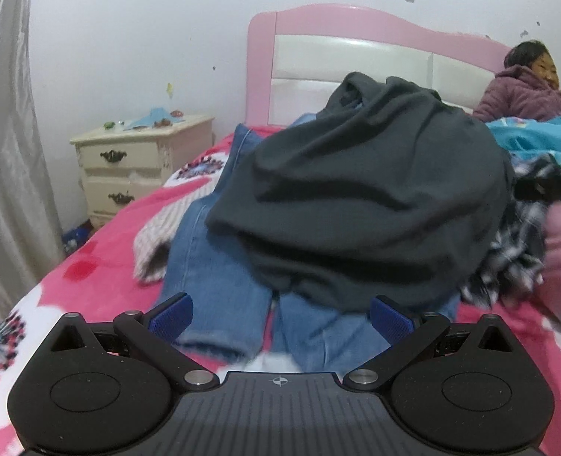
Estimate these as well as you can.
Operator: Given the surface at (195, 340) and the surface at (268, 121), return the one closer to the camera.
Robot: surface at (195, 340)
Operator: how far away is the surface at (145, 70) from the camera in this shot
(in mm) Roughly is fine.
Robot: 1089
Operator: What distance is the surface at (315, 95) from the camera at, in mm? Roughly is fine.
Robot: 996
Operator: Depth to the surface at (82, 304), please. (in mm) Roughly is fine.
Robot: 277
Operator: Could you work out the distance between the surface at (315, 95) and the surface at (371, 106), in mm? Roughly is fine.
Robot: 779
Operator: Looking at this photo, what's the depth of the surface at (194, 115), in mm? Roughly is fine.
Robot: 1144
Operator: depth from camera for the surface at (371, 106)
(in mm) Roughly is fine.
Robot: 308
